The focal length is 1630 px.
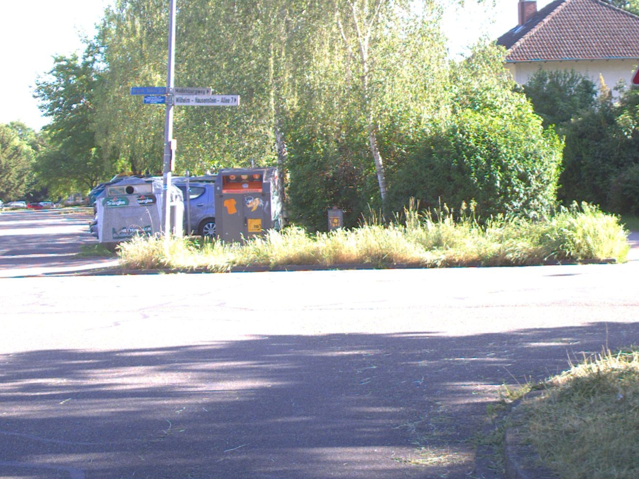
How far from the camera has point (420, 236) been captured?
99.8ft

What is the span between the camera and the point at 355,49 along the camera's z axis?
115 ft

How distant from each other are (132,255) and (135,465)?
25836 mm

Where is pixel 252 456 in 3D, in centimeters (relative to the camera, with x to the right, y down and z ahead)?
(-39, 124, 942)

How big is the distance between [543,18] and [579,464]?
230 ft

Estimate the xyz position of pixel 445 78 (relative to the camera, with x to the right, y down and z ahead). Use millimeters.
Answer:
(2657, -3377, 34552)

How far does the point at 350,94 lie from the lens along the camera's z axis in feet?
115

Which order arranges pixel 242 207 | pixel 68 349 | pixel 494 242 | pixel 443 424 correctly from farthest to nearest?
pixel 242 207 > pixel 494 242 > pixel 68 349 > pixel 443 424

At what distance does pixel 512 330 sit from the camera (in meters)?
16.2

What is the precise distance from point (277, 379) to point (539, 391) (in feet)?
7.12

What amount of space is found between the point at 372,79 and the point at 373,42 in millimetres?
884

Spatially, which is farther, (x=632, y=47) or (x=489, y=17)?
(x=632, y=47)

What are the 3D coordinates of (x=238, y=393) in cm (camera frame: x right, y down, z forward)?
(-61, 114, 1218)

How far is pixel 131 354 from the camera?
15.0 meters

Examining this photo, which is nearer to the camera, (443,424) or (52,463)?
(52,463)

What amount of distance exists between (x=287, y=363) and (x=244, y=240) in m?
20.7

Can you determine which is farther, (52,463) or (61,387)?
(61,387)

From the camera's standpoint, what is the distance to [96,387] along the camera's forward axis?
41.9 feet

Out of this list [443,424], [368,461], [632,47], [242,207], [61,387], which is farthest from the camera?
[632,47]

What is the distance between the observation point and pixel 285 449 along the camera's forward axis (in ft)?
31.6

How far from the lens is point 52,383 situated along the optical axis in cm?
1303

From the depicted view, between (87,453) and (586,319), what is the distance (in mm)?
8512

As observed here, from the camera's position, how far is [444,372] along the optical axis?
13.3m
